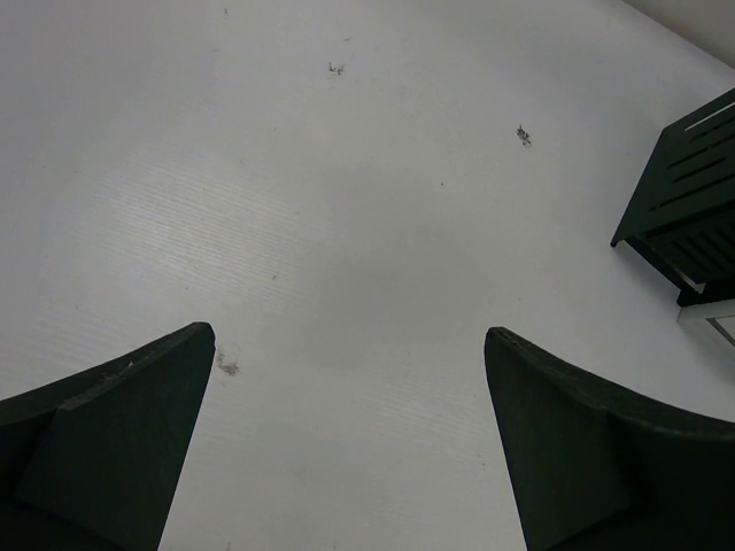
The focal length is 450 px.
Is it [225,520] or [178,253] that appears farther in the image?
[178,253]

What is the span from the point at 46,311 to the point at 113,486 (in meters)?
0.247

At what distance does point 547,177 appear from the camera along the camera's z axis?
444mm

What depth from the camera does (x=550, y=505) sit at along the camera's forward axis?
3.78 inches

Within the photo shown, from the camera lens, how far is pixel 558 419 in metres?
0.092

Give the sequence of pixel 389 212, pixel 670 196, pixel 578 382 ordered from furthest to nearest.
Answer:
1. pixel 670 196
2. pixel 389 212
3. pixel 578 382

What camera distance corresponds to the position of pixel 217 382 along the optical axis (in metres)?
0.308

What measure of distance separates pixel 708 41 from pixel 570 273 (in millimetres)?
419

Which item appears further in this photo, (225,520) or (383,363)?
(383,363)

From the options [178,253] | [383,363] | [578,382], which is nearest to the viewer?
[578,382]

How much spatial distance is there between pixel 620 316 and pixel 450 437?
219mm

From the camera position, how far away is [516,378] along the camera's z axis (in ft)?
0.387

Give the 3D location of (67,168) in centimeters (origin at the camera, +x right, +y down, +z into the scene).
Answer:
(-20.6, -8.0, 30.9)

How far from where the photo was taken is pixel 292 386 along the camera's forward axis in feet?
1.059

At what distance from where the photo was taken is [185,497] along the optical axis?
286 mm

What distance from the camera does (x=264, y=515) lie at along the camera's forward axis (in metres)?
0.298

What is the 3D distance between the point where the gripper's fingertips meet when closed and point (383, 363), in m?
0.205

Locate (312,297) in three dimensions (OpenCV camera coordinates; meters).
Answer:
(-0.038, 0.012, 0.342)

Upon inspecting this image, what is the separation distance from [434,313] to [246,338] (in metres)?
0.152

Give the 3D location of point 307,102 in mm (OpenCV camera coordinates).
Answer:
(-47, -153, 379)

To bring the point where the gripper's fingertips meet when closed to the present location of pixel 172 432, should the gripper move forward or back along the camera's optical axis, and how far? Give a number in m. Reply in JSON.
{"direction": "back", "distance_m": 0.030}

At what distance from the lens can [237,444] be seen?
0.994 ft

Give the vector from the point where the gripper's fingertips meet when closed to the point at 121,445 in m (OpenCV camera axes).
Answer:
(-0.046, 0.018, -0.054)

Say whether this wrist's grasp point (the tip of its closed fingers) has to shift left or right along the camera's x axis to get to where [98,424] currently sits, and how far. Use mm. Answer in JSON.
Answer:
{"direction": "left", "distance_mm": 46}

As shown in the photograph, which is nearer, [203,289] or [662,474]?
[662,474]

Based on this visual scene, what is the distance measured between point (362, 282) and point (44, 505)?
291mm

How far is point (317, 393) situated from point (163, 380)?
0.726 feet
